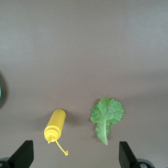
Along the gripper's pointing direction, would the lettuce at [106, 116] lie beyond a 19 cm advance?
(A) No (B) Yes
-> (B)
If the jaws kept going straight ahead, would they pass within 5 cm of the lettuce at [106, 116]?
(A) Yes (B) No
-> (B)
